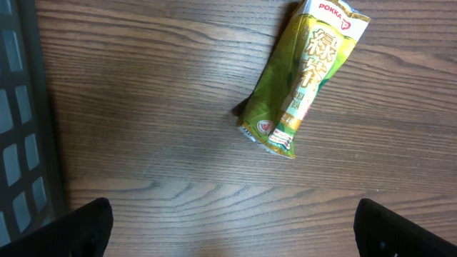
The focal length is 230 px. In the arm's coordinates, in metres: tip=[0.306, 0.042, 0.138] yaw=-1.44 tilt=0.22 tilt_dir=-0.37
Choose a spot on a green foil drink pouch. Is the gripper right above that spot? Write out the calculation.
Green foil drink pouch: at (325, 26)
Spot straight below the gripper: (213, 124)
Gap right in the picture ~ 0.082 m
Gap up in the picture ~ 0.087 m
Picture right, in the arm's axes = (cos(yaw), sin(yaw)) = (cos(-1.44), sin(-1.44)) = (0.130, -0.991)
Picture up, in the arm's axes = (-sin(yaw), cos(yaw)) = (0.991, 0.130)
Move = gap right * picture right + gap up * picture up = 0.082 * (0.130, -0.991) + 0.087 * (0.991, 0.130) = (0.097, -0.070) m
New position = tip + move = (0.306, 0.042) + (0.097, -0.070) = (0.403, -0.028) m
Distance to move = sqrt(0.097**2 + (-0.070)**2) = 0.120 m
Lined up (within 0.02 m)? 0.120 >= 0.02, so no
